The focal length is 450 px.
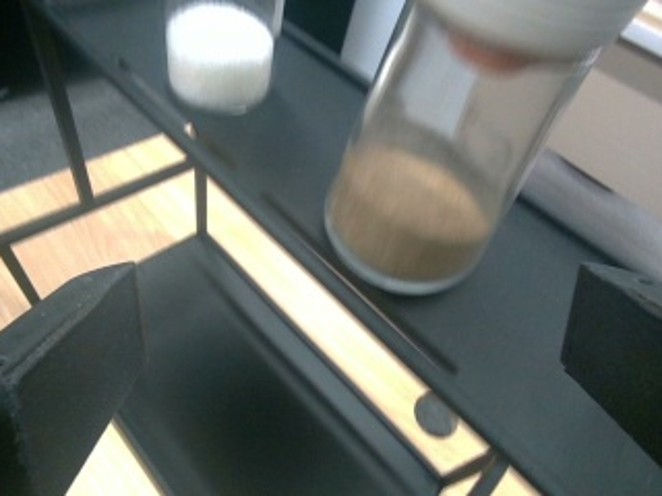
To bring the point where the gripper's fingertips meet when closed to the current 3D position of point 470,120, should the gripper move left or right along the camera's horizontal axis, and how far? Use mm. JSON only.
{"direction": "right", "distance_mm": 34}

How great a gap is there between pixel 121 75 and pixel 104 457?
1.051 ft

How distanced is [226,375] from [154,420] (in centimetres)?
7.5

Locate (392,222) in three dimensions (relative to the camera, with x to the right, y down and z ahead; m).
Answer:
(0.020, -0.009, 0.148)

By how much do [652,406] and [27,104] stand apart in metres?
1.93

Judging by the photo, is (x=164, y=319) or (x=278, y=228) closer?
(x=278, y=228)

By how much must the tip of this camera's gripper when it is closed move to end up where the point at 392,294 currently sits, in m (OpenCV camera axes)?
(0.018, 0.011, 0.055)

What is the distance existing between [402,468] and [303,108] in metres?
0.33

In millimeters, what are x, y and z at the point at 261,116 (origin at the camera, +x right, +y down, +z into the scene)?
(-34, -65, 220)

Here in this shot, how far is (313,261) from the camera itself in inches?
6.19

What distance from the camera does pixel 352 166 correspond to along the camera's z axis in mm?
159

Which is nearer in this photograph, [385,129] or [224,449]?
[385,129]

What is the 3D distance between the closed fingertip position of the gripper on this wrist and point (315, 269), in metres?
0.04

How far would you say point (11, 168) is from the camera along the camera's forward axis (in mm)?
1359

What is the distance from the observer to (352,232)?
0.16 m

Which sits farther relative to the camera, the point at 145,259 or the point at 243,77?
the point at 145,259

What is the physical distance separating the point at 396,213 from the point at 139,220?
1.538ft

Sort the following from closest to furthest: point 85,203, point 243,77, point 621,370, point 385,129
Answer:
point 621,370 < point 385,129 < point 243,77 < point 85,203

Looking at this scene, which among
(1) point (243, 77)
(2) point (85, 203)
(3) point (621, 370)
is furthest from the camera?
(2) point (85, 203)

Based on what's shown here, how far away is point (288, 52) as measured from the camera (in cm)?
26.1

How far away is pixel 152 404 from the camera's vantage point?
39.9 centimetres

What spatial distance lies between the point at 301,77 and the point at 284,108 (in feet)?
0.10

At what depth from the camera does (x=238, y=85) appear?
8.21 inches

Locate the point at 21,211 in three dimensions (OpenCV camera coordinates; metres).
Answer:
(-0.376, -0.044, 0.529)

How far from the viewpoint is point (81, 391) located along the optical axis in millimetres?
68

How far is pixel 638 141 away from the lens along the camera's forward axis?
120.7cm

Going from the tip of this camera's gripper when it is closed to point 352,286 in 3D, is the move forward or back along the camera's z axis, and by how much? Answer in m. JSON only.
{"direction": "forward", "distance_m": 0.052}
